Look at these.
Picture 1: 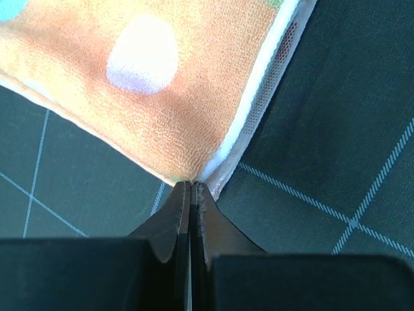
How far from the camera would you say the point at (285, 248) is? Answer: 18.4 cm.
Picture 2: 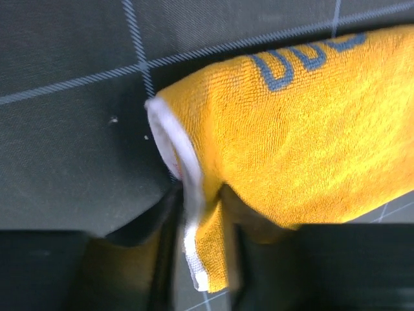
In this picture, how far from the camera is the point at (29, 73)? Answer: 9.8 cm.
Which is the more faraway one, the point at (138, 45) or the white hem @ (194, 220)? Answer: The white hem @ (194, 220).
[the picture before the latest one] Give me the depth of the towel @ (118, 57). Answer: 17.7 cm.
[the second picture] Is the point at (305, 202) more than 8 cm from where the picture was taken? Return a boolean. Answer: True
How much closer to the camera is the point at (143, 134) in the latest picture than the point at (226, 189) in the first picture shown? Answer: 6.4 cm.
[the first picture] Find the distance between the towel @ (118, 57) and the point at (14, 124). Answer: 14.0 cm.
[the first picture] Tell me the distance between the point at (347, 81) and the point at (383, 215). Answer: 6.5 cm.
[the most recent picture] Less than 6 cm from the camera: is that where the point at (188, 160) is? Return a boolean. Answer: False
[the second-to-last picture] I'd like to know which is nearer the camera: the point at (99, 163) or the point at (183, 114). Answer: The point at (183, 114).
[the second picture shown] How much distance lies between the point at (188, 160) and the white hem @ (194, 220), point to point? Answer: 3.8 cm.
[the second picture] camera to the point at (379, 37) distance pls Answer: 13.5 cm.
